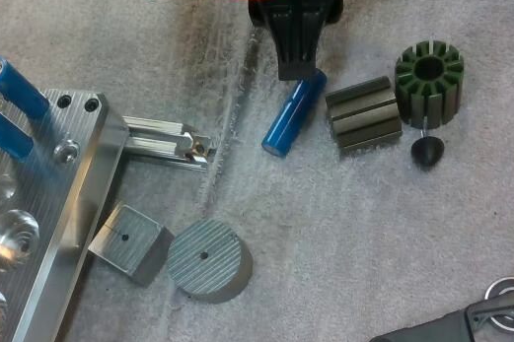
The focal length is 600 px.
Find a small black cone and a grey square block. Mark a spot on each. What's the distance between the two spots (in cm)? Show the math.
Small black cone: pixel (427, 151), depth ≈ 37.7 cm
Grey square block: pixel (129, 242), depth ≈ 39.6 cm
Offset in the image plane ≈ 19.8 cm
Depth offset = 39.6 - 37.7 = 1.9 cm
Total distance = √(offset in the image plane² + depth offset²) = √(19.8² + 1.9²) = 19.9 cm
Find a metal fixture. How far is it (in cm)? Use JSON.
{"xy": [56, 230], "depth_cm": 38.2}
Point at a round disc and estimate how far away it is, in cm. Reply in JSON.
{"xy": [208, 259], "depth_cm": 37.7}
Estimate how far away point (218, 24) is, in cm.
47.5
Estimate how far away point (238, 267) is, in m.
0.370
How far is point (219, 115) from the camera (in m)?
0.445
